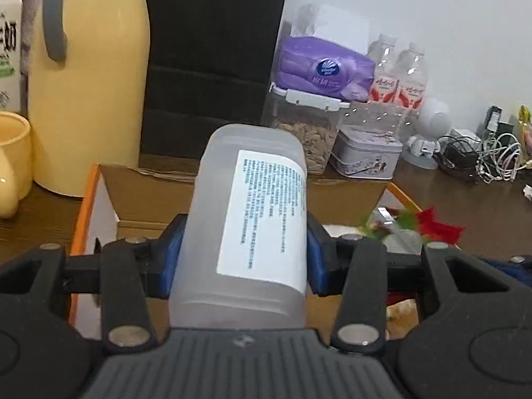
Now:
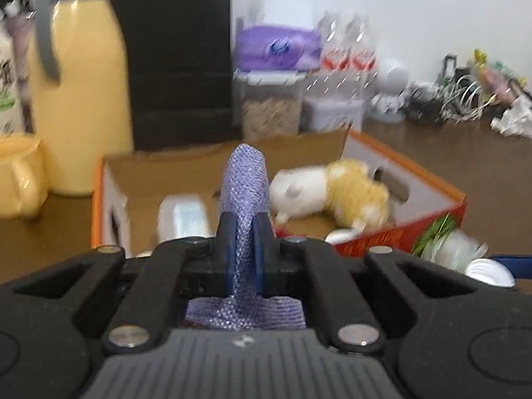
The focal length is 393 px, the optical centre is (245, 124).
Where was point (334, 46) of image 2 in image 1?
[382, 75]
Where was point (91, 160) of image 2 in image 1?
[86, 160]
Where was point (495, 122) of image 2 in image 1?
[528, 190]
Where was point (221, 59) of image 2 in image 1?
[258, 67]
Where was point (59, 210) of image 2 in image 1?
[42, 211]
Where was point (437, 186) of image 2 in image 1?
hidden
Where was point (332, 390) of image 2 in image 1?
on the gripper
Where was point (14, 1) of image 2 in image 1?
out of view
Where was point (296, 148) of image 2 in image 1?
[328, 193]
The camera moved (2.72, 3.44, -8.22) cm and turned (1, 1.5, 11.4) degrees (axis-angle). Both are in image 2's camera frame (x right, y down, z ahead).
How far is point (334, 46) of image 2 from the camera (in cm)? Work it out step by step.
In image 1: (382, 75)
Lens distortion: too large to triangulate
Estimated depth: about 75.2 cm
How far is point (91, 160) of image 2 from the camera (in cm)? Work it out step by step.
In image 1: (86, 160)
Lens distortion: too large to triangulate
Estimated depth: about 47.4 cm
